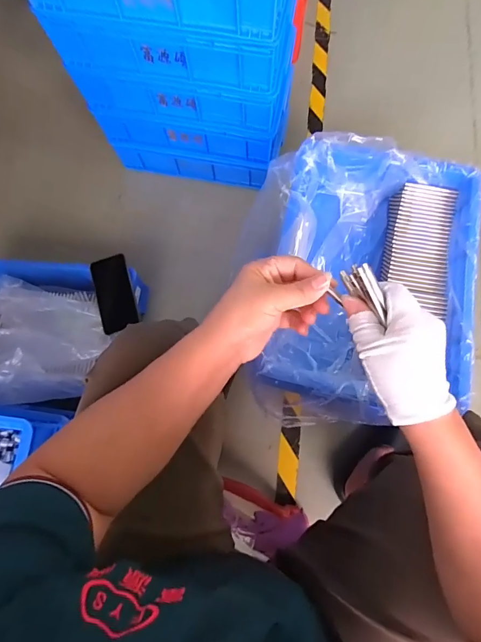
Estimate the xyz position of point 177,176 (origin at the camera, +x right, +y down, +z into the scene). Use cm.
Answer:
(-16.3, -37.2, 95.4)

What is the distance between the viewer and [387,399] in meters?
0.311

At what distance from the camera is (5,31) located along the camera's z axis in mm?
1220

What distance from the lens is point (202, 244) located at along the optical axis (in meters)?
1.035

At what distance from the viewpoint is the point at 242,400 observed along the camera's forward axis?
2.693ft

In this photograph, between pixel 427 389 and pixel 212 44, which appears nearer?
pixel 427 389

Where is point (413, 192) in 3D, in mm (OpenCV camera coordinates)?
(308, -229, 650)

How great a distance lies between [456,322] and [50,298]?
28.54 inches

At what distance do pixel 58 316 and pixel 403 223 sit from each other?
68.6 cm

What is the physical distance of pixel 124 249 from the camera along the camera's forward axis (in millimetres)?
933

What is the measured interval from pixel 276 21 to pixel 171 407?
22.36 inches

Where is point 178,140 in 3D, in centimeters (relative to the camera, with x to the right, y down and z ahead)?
(-14.1, -41.0, 83.5)

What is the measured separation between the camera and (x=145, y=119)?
79.3cm

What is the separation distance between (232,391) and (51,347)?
1.198 feet

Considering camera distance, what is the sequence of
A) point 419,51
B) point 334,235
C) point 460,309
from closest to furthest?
point 460,309
point 334,235
point 419,51

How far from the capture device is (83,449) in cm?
33.7

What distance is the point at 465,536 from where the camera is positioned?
301mm

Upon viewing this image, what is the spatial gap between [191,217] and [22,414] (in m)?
0.601

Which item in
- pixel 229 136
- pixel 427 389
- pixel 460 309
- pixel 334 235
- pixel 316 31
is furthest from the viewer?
pixel 316 31

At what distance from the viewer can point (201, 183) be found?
3.203 feet

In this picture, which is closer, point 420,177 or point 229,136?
point 420,177

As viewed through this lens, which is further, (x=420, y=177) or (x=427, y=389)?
(x=420, y=177)

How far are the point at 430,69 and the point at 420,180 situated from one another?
1.658 feet
